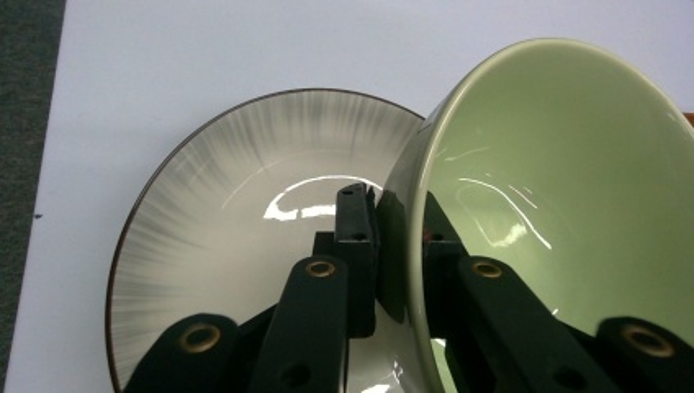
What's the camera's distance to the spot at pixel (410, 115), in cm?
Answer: It's about 18.2 cm away.
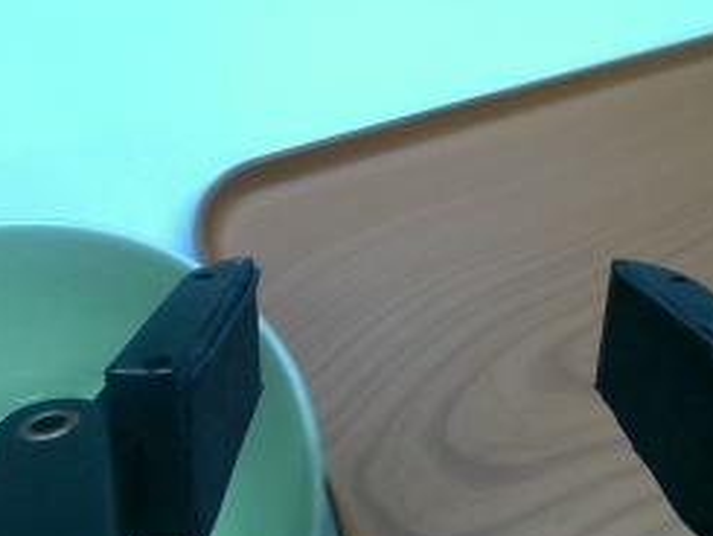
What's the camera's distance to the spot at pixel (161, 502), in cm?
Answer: It's about 7.4 cm away.
